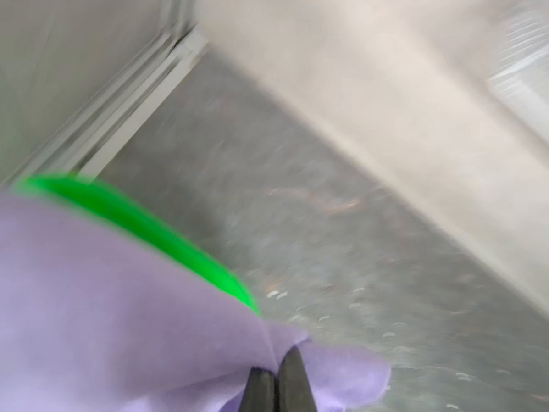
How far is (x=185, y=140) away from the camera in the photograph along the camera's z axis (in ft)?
1.450

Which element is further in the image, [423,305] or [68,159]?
[423,305]

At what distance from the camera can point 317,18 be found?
44.1cm

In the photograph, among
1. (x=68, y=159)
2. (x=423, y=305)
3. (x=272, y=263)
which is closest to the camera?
(x=68, y=159)

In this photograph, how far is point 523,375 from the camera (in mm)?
592

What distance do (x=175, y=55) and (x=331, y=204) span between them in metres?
0.334

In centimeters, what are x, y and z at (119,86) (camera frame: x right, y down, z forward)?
(-21.6, -15.7, 42.8)

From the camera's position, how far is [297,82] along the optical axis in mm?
543

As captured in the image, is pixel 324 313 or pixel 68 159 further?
pixel 324 313

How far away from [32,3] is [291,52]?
0.345 metres

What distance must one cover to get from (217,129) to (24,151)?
23.7 cm

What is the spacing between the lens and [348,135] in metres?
0.573

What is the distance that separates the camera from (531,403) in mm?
581

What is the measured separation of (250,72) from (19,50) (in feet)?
1.047

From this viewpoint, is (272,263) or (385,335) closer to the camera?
(272,263)

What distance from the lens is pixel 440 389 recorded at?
50.4 cm

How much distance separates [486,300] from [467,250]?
0.312 feet

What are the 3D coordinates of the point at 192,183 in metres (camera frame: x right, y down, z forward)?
(-0.113, -0.030, 0.428)

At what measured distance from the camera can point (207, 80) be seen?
0.483 m

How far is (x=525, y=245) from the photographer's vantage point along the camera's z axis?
0.598 metres

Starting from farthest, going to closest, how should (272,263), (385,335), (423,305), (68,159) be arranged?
1. (423,305)
2. (385,335)
3. (272,263)
4. (68,159)

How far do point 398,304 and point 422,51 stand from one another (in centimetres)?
36.6

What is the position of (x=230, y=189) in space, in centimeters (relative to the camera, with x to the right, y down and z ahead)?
(-6.4, -2.4, 44.8)
